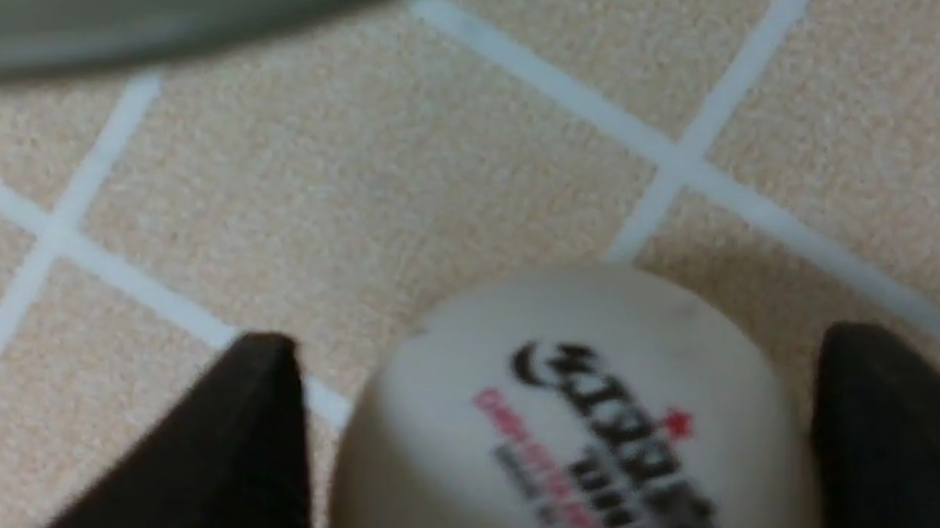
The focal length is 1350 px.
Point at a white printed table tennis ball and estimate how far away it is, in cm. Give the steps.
Location: (572, 443)
Endpoints: (348, 427), (798, 427)
Size in the image = 798 - 348 = 450 px
Physical size ≈ 3.5 cm
Distance = focal length · physical size / size in the image = 1350 · 3.5 / 450 = 10.5 cm
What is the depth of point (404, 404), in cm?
10.3
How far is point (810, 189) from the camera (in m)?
0.127
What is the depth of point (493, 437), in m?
0.098
